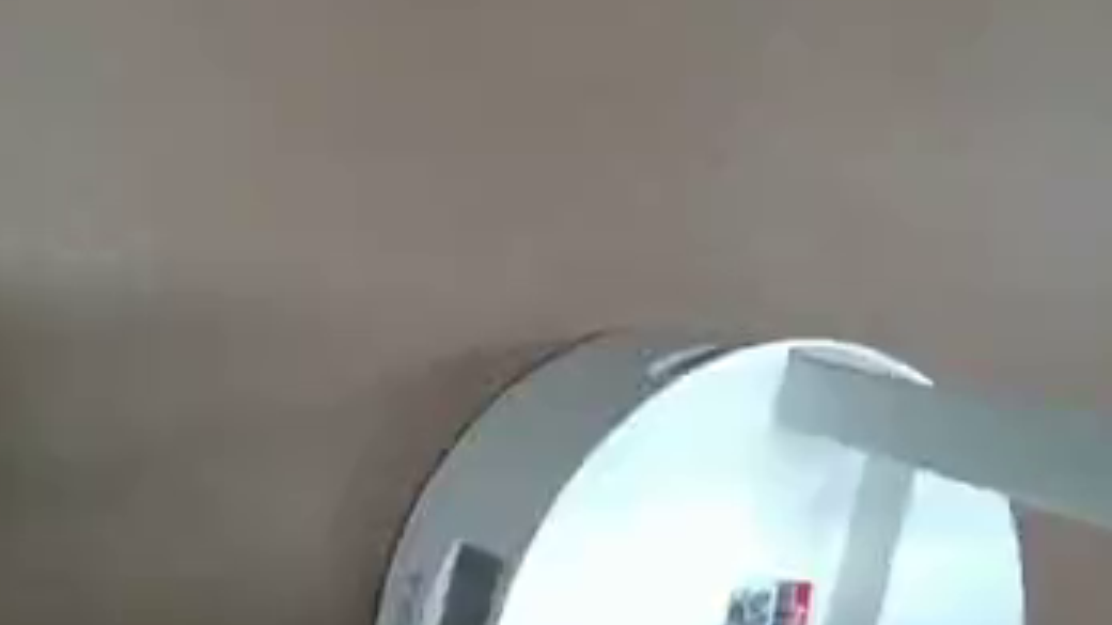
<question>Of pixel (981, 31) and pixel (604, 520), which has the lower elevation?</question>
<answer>pixel (981, 31)</answer>
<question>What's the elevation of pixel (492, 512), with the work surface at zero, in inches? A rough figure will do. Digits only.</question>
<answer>1</answer>
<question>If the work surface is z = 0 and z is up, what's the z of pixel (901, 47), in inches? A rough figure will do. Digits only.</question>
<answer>0</answer>
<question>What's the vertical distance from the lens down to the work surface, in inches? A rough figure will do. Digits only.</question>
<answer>7</answer>
